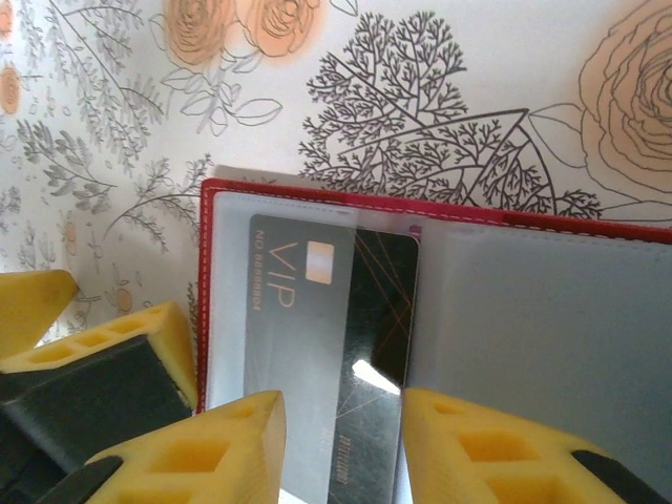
Question: If the hand sits mid-frame, which side of it, right or left, has less room to spare because of the card holder near [546, 315]?
Answer: right

Question: Which way should the card holder near [546, 315] slide to reach the farther side edge of the photo, left or right?
Answer: left

